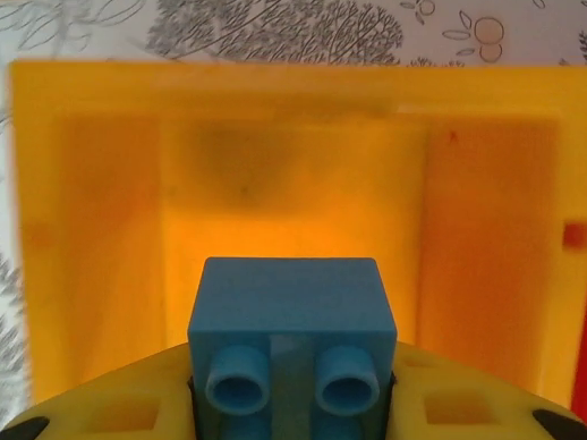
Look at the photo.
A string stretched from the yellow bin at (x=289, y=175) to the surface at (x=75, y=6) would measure 9.8 cm.
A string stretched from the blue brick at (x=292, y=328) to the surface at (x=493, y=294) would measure 8.0 cm.
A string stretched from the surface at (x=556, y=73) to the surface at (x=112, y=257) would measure 11.2 cm.
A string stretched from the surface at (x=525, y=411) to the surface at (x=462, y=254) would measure 8.2 cm.
